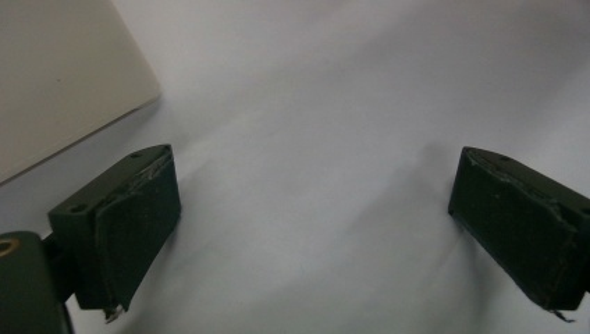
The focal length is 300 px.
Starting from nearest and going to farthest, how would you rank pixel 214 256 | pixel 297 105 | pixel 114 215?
pixel 114 215, pixel 214 256, pixel 297 105

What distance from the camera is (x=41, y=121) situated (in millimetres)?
106

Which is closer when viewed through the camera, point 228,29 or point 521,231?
point 521,231

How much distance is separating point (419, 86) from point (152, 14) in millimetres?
118

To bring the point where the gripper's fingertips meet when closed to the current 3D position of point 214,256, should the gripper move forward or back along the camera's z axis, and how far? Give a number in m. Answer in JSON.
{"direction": "back", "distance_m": 0.023}

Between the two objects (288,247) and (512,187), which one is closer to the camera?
(512,187)

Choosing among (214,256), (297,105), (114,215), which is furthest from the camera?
(297,105)

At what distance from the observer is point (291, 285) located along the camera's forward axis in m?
0.088

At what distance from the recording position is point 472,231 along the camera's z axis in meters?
0.082

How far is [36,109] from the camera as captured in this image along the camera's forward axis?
0.355 ft

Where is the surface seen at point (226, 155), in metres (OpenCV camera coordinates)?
(-0.024, -0.004, 0.104)

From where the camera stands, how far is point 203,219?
3.70 inches

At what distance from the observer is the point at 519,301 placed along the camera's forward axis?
0.272 ft

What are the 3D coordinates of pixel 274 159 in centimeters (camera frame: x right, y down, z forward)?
(-0.7, -0.3, 10.4)

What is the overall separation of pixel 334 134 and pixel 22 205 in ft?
0.340

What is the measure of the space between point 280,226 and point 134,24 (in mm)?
107

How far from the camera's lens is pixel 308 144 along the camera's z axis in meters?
0.107

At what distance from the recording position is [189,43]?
0.125 metres

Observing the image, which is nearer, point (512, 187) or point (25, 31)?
point (512, 187)

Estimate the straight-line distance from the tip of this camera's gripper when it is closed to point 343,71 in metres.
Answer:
0.048

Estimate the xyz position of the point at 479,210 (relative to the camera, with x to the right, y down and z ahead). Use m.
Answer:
(0.049, 0.012, 0.079)

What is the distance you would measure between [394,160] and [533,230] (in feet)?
0.157

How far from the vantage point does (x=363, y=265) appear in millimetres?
91

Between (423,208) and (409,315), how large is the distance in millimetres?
33

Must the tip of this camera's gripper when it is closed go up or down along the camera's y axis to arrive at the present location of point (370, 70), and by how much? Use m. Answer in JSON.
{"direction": "up", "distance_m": 0.047}

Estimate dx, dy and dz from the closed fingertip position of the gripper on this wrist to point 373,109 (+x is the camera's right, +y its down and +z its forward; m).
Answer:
(0.020, -0.029, 0.001)

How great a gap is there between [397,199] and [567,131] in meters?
0.076
